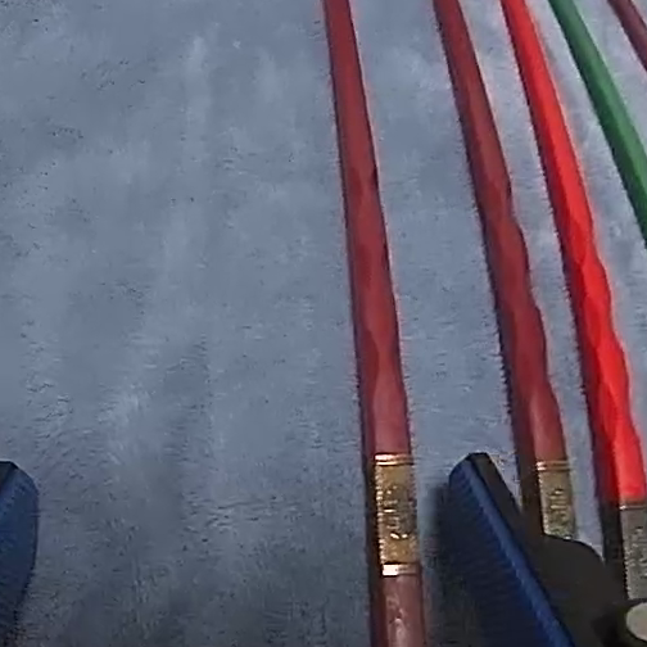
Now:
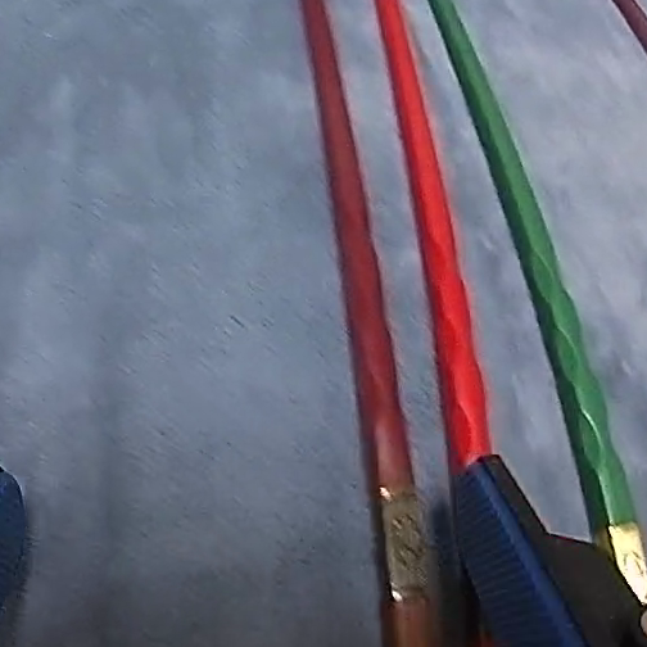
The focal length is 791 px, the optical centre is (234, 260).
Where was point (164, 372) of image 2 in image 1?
[311, 335]
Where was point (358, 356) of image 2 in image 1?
[504, 329]
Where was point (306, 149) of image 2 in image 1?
[442, 126]
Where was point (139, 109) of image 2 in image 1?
[274, 74]
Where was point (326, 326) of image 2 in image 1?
[471, 299]
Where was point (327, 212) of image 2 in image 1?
[467, 188]
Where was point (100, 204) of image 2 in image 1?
[239, 163]
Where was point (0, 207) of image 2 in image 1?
[132, 158]
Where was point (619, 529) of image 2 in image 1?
out of view
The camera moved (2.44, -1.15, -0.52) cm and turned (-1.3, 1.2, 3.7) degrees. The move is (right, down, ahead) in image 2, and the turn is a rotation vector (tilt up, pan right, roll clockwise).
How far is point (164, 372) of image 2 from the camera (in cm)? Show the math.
Match in image 1: (311, 335)
Lens distortion: small
With the camera's turn undone = (311, 335) rotated by (1.3, -1.2, -3.7) degrees = (298, 312)
Disparity in x = 298 − 164 = 134 px
Pixels from centre = 298 − 234 = 64 px
Depth = (focal length × move right − pixels from centre × move ahead) ÷ disparity = (791 × 2.44 − 64 × (-0.52)) ÷ 134 = (1930.04 − (-33.28)) ÷ 134 = 1963.32 ÷ 134 = 14.7 cm
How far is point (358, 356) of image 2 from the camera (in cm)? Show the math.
Match in image 1: (504, 329)
Lens distortion: too large to triangulate
Depth ≈ 14.6 cm
